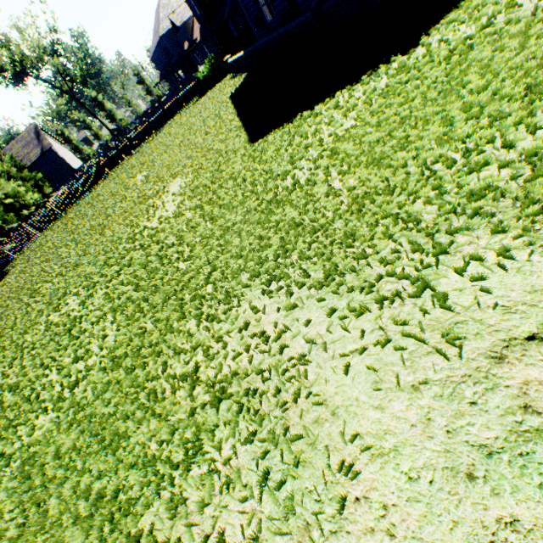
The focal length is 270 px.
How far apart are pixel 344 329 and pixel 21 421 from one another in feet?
16.9

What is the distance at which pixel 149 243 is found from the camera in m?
6.02

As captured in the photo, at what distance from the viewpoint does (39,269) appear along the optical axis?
11922 mm

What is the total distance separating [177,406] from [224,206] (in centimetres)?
351

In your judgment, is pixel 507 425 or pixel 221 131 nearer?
pixel 507 425

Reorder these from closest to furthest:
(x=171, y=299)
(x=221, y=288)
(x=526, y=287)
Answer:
(x=526, y=287), (x=221, y=288), (x=171, y=299)

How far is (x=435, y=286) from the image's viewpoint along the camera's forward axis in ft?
6.84

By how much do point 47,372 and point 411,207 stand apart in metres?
6.32

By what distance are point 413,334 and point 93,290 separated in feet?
21.4

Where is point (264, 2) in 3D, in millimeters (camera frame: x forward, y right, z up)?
(16562, -440, 16433)

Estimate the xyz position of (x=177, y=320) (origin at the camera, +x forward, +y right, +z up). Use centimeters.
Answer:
(356, -123, -64)

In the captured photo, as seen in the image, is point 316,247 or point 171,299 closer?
point 316,247

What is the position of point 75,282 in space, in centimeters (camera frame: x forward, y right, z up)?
(729, -525, -31)

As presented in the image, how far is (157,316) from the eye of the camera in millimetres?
3863

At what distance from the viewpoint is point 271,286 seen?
10.1 feet

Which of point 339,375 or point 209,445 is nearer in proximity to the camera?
point 339,375

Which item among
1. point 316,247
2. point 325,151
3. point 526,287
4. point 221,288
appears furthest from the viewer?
point 325,151

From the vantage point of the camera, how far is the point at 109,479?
8.46 feet

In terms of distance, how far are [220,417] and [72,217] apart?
1946 centimetres

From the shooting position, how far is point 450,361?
5.56 feet

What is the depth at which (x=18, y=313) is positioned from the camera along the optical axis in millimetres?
8812

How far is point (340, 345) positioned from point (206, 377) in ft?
4.47

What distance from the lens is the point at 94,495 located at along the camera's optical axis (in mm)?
2498
